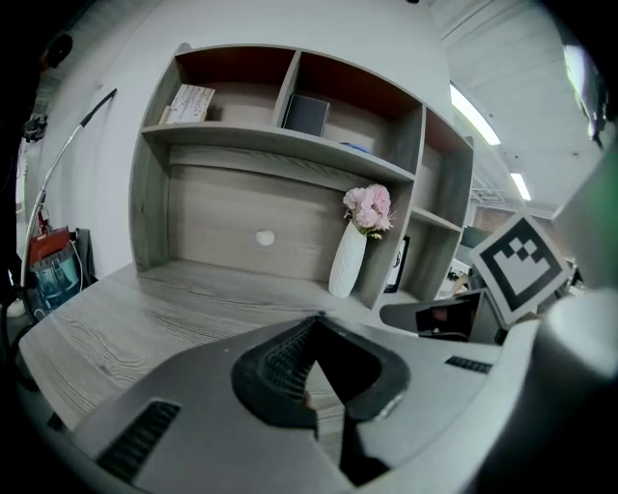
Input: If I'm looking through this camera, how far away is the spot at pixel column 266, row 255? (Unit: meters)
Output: 0.40 m
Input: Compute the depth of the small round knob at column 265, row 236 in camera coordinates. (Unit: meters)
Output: 0.39 m
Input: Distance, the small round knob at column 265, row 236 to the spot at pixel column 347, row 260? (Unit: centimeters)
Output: 23 cm
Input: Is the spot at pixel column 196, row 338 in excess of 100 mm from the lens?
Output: yes
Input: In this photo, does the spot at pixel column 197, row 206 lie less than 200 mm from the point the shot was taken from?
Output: no
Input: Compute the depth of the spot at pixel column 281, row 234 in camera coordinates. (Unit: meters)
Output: 0.39 m
